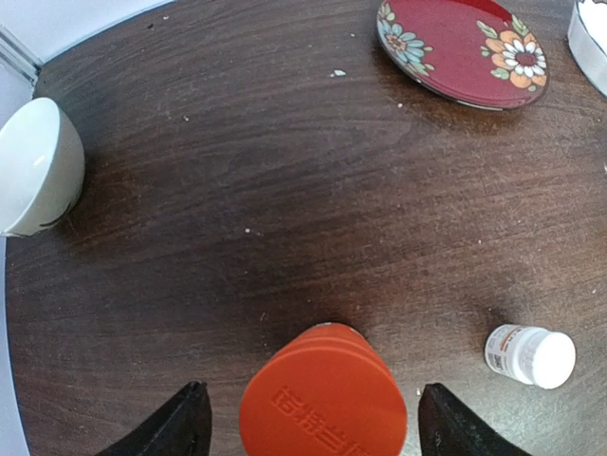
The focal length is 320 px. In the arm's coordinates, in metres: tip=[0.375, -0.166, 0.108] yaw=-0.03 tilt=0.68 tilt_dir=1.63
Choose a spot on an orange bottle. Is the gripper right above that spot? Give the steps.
Orange bottle: at (325, 398)
Spot straight below the gripper: (315, 403)
Gap right in the picture ≈ 0.004 m
Gap up in the picture ≈ 0.005 m
Picture right, in the arm's axes = (cos(yaw), sin(yaw)) = (cos(-0.03), sin(-0.03)) = (1.000, -0.030)
Picture up, in the arm's axes = (-sin(yaw), cos(yaw)) = (0.030, 1.000)
Move = gap right × picture right + gap up × picture up = 0.004 × (1.000, -0.030) + 0.005 × (0.030, 1.000) = (0.004, 0.005) m
Goal = tip + move = (0.375, -0.166) + (0.004, 0.005) = (0.379, -0.161) m
Length of the move = √(0.004² + 0.005²) = 0.006 m
Lined up (within 0.02 m)? 0.006 < 0.02, so yes
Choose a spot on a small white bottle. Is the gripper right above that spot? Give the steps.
Small white bottle: at (532, 355)
Spot straight below the gripper: (315, 403)
Gap right in the picture ≈ 0.106 m
Gap up in the picture ≈ 0.004 m
Picture right, in the arm's axes = (cos(yaw), sin(yaw)) = (cos(-0.03), sin(-0.03)) = (1.000, -0.030)
Picture up, in the arm's axes = (-sin(yaw), cos(yaw)) = (0.030, 1.000)
Move = gap right × picture right + gap up × picture up = 0.106 × (1.000, -0.030) + 0.004 × (0.030, 1.000) = (0.106, 0.001) m
Goal = tip + move = (0.375, -0.166) + (0.106, 0.001) = (0.481, -0.165) m
Length of the move = √(0.106² + 0.001²) = 0.106 m
Lined up (within 0.02 m)? 0.106 ≥ 0.02, so no
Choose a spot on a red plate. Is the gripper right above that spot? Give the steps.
Red plate: at (469, 49)
Spot straight below the gripper: (315, 403)
Gap right in the picture ≈ 0.126 m
Gap up in the picture ≈ 0.242 m
Picture right, in the arm's axes = (cos(yaw), sin(yaw)) = (cos(-0.03), sin(-0.03)) = (1.000, -0.030)
Picture up, in the arm's axes = (-sin(yaw), cos(yaw)) = (0.030, 1.000)
Move = gap right × picture right + gap up × picture up = 0.126 × (1.000, -0.030) + 0.242 × (0.030, 1.000) = (0.133, 0.238) m
Goal = tip + move = (0.375, -0.166) + (0.133, 0.238) = (0.508, 0.072) m
Length of the move = √(0.133² + 0.238²) = 0.273 m
Lined up (within 0.02 m)? 0.273 ≥ 0.02, so no
